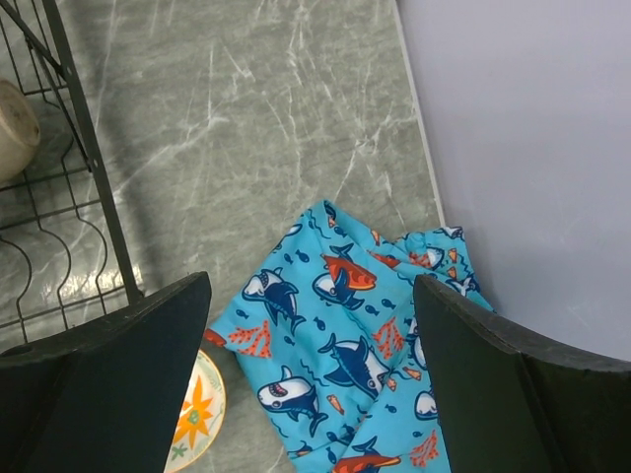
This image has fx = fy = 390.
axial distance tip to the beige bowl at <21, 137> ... 19.3 cm
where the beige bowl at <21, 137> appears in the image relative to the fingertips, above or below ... above
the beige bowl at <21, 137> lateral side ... left
